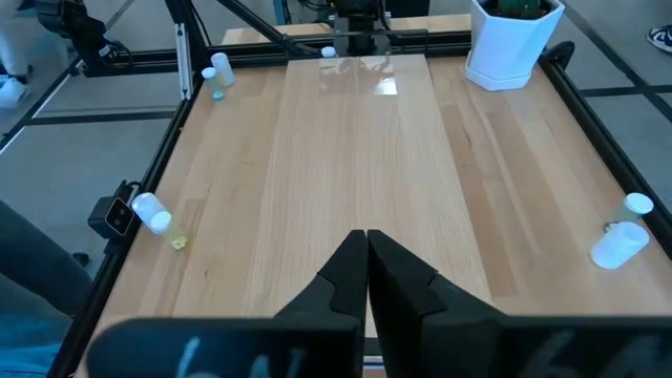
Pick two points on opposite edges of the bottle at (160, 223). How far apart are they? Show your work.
True size ≈ 9.4 cm
Opposite edges: (137, 195), (182, 248)
Apparent size = √((182 - 137)² + (248 - 195)²) = 70 px
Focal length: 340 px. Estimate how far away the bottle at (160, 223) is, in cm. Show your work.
Depth = focal length · true size / apparent size = 340 · 9.4 / 70 = 45.7 cm
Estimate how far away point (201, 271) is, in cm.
45.7
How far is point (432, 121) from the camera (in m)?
0.394
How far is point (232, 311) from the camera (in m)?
0.419
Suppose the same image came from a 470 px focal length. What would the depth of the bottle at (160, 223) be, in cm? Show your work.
Depth = focal length · true size / apparent size = 470 · 9.4 / 70 = 63.1 cm
